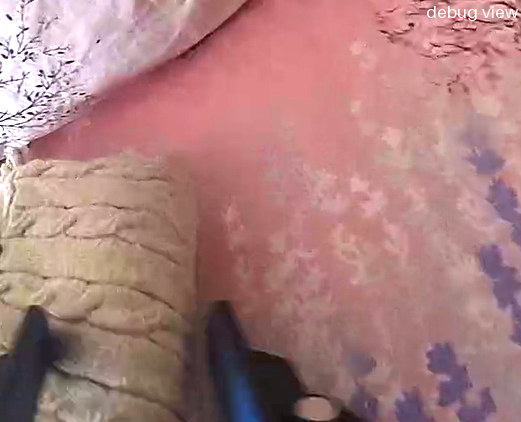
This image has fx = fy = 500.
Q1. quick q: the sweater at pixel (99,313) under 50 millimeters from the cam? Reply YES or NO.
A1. NO.

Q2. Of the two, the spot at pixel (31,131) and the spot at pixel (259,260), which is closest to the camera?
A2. The spot at pixel (259,260).

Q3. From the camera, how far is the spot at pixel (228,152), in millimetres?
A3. 175 millimeters.

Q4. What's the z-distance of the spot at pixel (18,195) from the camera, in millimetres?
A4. 150 millimeters.

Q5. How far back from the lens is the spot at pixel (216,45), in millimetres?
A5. 196 millimeters.

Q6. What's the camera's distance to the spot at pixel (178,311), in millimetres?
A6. 132 millimeters.

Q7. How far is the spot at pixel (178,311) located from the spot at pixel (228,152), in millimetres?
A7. 65 millimeters.

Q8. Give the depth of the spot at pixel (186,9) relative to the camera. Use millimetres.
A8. 174 millimeters.

